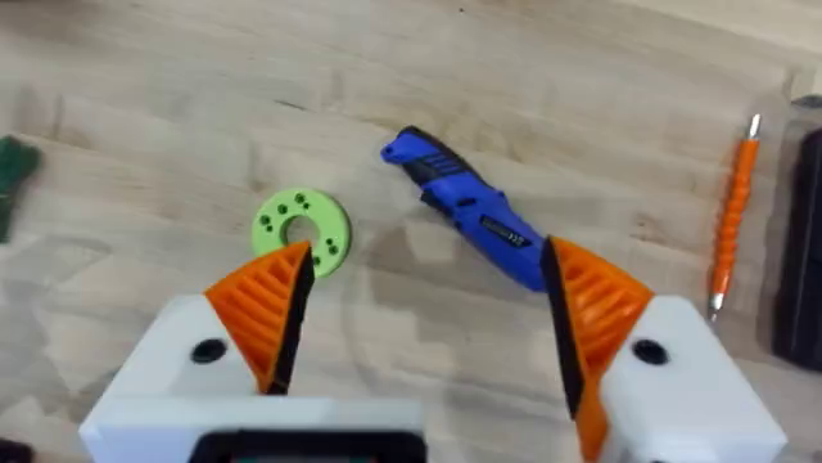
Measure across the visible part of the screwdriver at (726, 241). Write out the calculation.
Actual size ≈ 20.7 cm
Endpoints: (710, 319), (754, 116)
Size in the image = √((754 - 710)² + (319 - 116)²) = 208 px
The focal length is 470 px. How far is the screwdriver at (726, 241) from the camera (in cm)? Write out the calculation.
Depth = focal length · actual size / size in the image = 470 · 20.7 / 208 = 46.8 cm
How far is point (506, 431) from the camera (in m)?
0.463
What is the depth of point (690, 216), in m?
0.470
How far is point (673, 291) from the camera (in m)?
0.469
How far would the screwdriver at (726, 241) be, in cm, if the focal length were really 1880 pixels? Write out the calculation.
Depth = focal length · actual size / size in the image = 1880 · 20.7 / 208 = 187.1 cm
